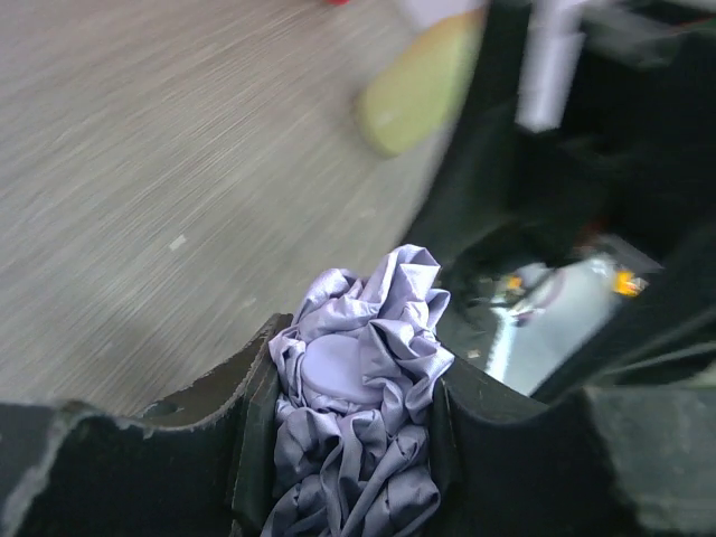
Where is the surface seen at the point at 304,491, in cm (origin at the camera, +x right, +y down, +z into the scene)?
(-1.1, 4.6, 9.0)

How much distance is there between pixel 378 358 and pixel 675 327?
0.281ft

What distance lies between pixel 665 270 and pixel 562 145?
0.214 feet

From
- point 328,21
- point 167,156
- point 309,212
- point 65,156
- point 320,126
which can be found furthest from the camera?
point 328,21

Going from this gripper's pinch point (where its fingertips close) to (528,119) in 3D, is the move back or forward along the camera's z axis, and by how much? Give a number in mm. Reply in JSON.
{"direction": "forward", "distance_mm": 21}

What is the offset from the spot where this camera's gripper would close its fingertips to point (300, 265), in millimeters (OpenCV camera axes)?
(-43, -22, 198)

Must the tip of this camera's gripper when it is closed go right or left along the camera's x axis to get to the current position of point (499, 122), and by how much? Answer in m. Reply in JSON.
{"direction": "right", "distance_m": 0.056}

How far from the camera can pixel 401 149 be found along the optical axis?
467 millimetres

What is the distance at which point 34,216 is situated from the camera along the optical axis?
240mm

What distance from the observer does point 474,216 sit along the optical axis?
0.20 metres

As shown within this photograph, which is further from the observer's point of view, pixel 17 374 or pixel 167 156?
pixel 167 156

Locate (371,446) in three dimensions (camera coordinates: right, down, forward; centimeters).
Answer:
(0.3, 3.7, 9.2)

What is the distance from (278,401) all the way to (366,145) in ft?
1.26

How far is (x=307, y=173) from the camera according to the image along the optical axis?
1.266 feet

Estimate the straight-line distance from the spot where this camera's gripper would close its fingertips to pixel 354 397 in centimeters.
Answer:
5.3

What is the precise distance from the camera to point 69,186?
25.7 centimetres

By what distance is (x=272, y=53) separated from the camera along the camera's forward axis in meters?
0.41

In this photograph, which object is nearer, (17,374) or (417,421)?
(417,421)

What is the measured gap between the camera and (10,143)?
24.4 cm

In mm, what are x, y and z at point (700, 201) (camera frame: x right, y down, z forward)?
(105, -21, 133)

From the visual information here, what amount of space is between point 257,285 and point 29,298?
13.4 cm

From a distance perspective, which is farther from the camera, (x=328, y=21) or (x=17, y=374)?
(x=328, y=21)

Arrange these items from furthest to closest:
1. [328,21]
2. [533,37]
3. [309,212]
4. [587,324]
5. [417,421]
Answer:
[587,324] → [328,21] → [309,212] → [533,37] → [417,421]

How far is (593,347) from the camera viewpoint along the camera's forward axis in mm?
131

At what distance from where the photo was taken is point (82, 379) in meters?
0.23

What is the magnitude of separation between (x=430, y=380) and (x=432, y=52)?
1.251 ft

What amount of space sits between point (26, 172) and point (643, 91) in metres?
0.30
